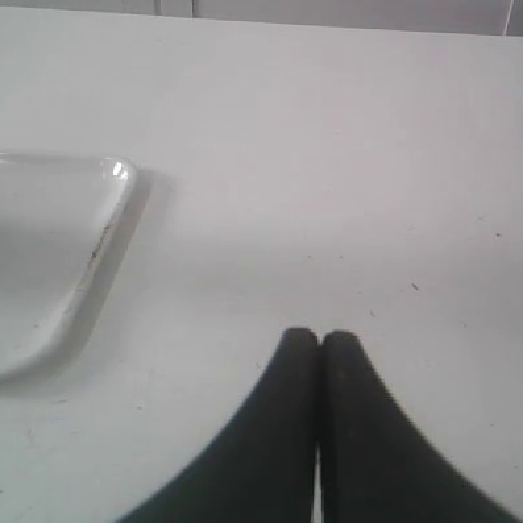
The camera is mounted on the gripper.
I need to center on the tray located at (12, 228). Shift left or right? Answer: Left.
How far in front of the end effector tip, along its axis, is the tray located at (12, 228)? Answer: About 26.6 centimeters.
